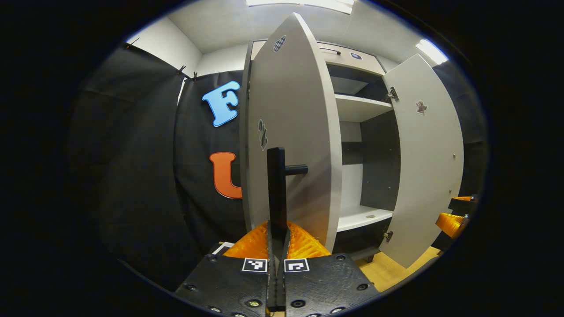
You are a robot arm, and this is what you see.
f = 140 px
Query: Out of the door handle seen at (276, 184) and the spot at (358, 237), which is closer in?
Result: The door handle seen at (276, 184) is nearer.
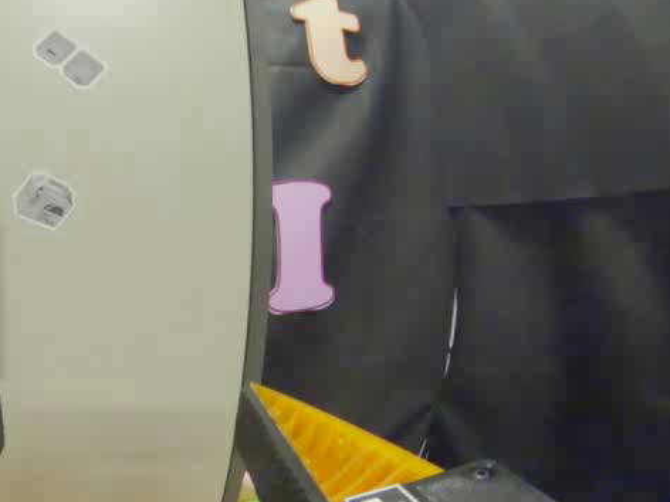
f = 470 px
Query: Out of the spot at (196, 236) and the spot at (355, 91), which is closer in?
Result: The spot at (196, 236) is nearer.
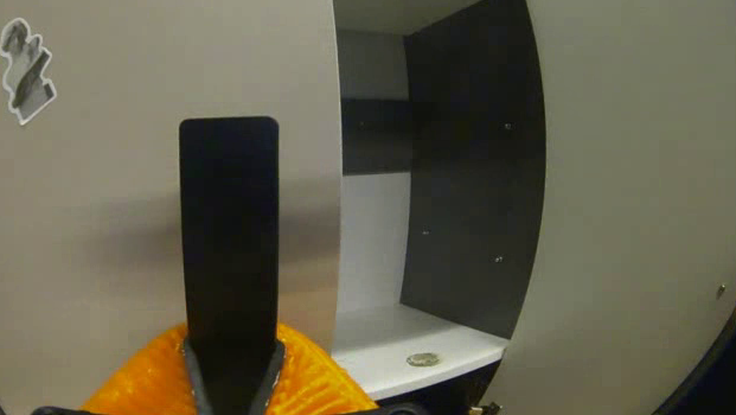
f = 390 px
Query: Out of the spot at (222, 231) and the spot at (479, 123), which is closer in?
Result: The spot at (222, 231) is nearer.
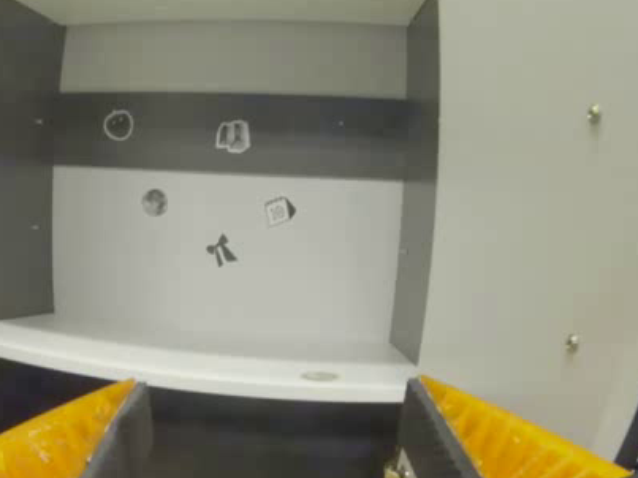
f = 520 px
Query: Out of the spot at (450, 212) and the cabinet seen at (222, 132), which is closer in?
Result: The spot at (450, 212) is nearer.
